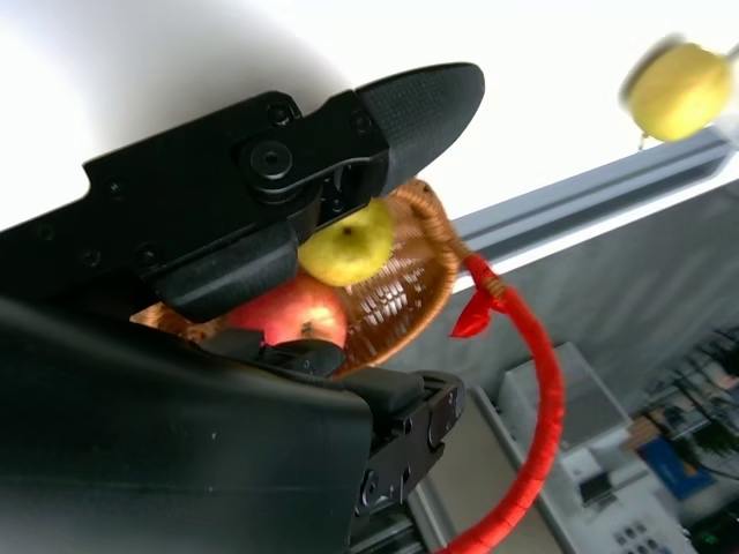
<question>What depth would a depth sensor at the camera report for the point at (491, 455)? Report lengths in feet. Digits only.</question>
<answer>8.1</answer>
<question>Is the point at (110, 180) nearer to the camera than the point at (494, 463), or the other way round?</question>
<answer>point at (110, 180)</answer>
<question>How far do you reckon the point at (494, 463) is from the point at (606, 508)? Report lengths in feet. Digits only.</question>
<answer>3.0</answer>
